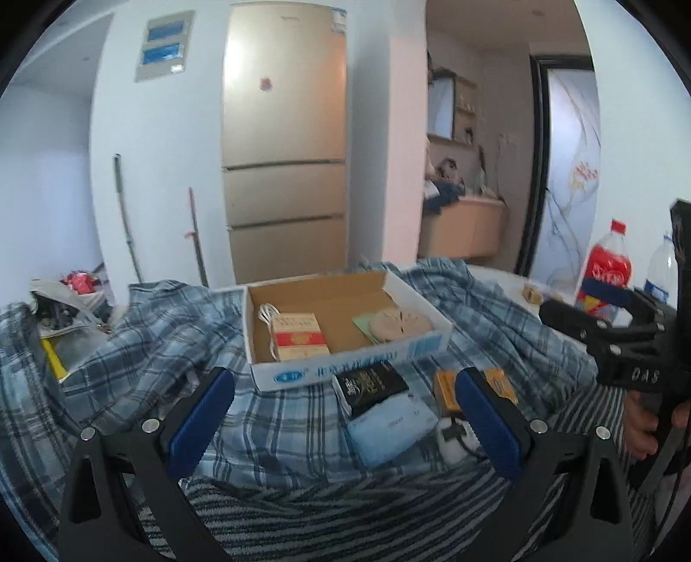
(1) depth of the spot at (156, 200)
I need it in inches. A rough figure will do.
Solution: Approximately 47 inches.
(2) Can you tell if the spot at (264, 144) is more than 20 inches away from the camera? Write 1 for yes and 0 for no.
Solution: 1
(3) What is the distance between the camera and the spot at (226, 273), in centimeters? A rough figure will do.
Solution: Approximately 158 centimeters.
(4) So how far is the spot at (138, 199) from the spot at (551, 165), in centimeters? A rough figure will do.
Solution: Approximately 280 centimeters.
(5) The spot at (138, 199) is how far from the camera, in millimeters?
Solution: Approximately 1148 millimeters.
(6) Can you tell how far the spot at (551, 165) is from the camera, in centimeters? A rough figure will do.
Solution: Approximately 137 centimeters.
